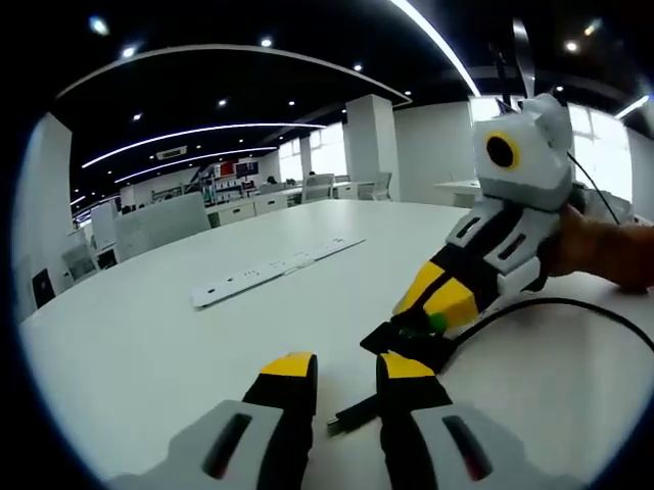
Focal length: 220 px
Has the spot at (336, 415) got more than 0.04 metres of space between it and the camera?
Yes
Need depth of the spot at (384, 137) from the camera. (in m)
Measured from the camera, the spot at (384, 137) is 3.885 metres away.
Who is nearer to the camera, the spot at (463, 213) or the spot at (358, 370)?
Of the spot at (358, 370) and the spot at (463, 213), the one nearer the lens is the spot at (358, 370).
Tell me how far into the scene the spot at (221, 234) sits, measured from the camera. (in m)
From the lens, the spot at (221, 234) is about 0.595 metres away.
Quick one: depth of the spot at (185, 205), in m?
The spot at (185, 205) has a depth from the camera of 0.725 metres.
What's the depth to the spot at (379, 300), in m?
The camera's distance to the spot at (379, 300) comes out to 0.207 metres.
